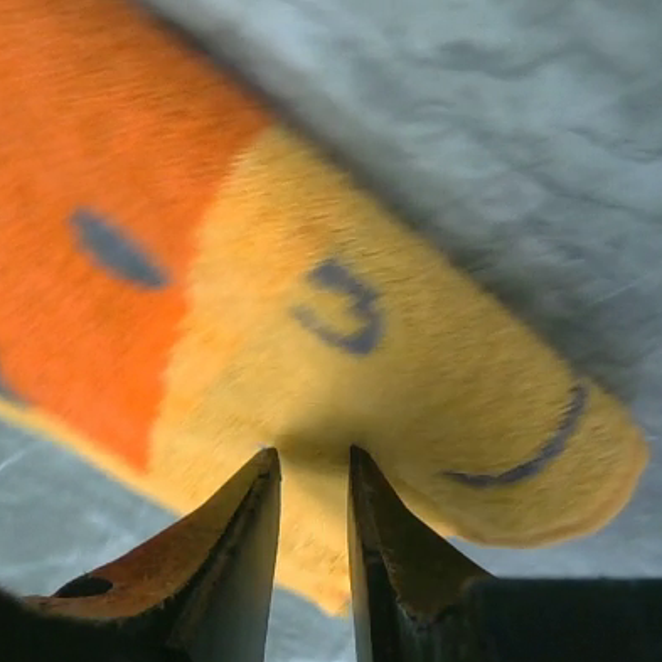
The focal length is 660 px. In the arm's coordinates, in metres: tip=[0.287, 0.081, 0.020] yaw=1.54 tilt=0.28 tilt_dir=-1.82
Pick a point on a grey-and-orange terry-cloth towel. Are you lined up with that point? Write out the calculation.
Grey-and-orange terry-cloth towel: at (42, 211)
Going straight down, the gripper lands at: (314, 459)
Gap right in the picture ≈ -0.051 m
Gap up in the picture ≈ 0.055 m
Picture right, in the arm's axes = (cos(yaw), sin(yaw)) = (cos(1.54), sin(1.54)) = (0.031, 1.000)
Picture up, in the arm's axes = (-sin(yaw), cos(yaw)) = (-1.000, 0.031)
Move = gap right · picture right + gap up · picture up = -0.051 · (0.031, 1.000) + 0.055 · (-1.000, 0.031) = (-0.057, -0.049) m
Target = tip + move = (0.287, 0.081) + (-0.057, -0.049) = (0.230, 0.032) m
Distance to move = √((-0.057)² + (-0.049)²) = 0.075 m
Lined up (within 0.02 m)? 0.075 ≥ 0.02, so no
